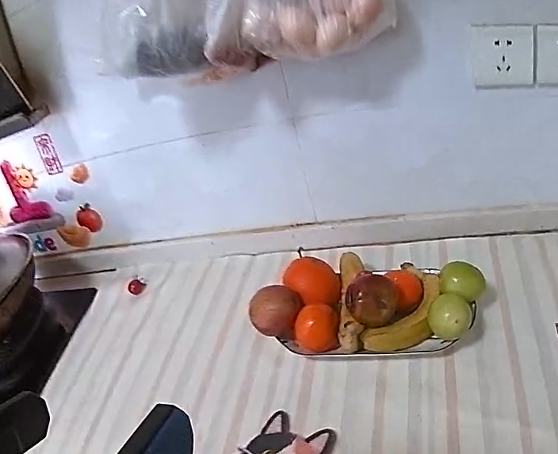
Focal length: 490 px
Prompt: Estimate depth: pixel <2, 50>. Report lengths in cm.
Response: 68.6 cm

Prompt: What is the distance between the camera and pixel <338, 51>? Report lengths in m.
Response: 0.567 m

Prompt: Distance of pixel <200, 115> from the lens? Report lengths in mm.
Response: 744 mm

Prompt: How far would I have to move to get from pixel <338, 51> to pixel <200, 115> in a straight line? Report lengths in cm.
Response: 26.4 cm

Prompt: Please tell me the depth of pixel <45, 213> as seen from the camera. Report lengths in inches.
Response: 36.7 in

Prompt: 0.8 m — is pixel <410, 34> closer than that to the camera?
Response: yes

